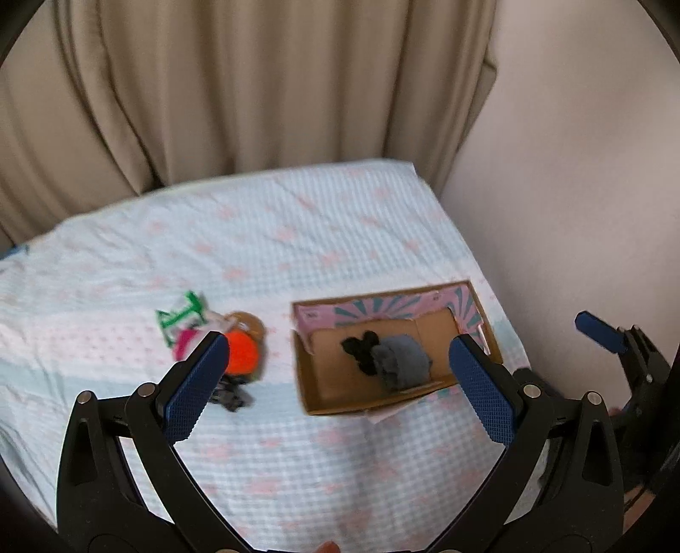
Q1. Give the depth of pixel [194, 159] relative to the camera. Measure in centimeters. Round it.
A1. about 64 centimeters

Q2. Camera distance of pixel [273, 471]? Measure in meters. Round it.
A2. about 0.31 meters

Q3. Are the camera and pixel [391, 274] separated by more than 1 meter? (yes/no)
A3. no

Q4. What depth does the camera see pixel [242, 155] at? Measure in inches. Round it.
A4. about 28 inches

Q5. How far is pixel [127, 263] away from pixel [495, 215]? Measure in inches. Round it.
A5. about 39 inches

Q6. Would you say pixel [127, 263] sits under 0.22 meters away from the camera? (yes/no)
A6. no

